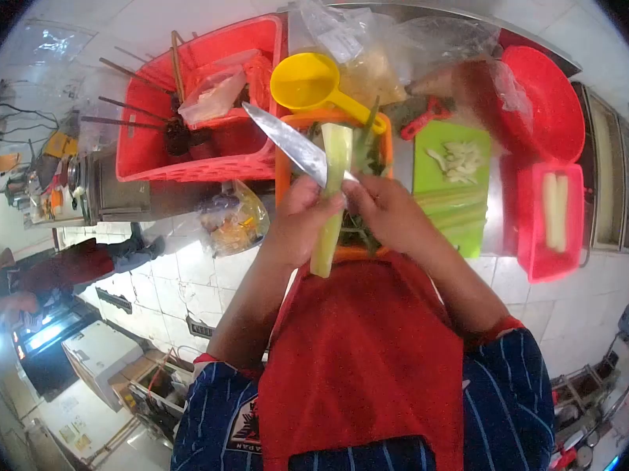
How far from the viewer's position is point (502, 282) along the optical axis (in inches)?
49.27

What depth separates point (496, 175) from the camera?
466 mm

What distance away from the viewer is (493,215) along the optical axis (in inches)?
18.85

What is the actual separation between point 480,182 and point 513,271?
129.0cm

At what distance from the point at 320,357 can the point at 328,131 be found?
252 millimetres

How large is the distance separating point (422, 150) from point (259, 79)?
46.6 centimetres

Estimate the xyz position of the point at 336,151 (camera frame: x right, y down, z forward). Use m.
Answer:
(0.026, -0.100, 0.275)

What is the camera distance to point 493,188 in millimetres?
473

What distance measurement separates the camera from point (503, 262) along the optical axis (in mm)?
1256

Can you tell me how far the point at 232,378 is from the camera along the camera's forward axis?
29.7 cm

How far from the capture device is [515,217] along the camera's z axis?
1.528 ft

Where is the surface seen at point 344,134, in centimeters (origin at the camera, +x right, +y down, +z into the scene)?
(3.7, -12.2, 27.3)

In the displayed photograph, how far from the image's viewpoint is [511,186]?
45.6 cm

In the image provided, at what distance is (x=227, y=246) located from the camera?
3.618ft

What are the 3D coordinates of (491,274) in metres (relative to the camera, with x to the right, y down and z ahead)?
(1.168, 0.245, 1.266)

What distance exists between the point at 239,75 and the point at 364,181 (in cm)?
60.9
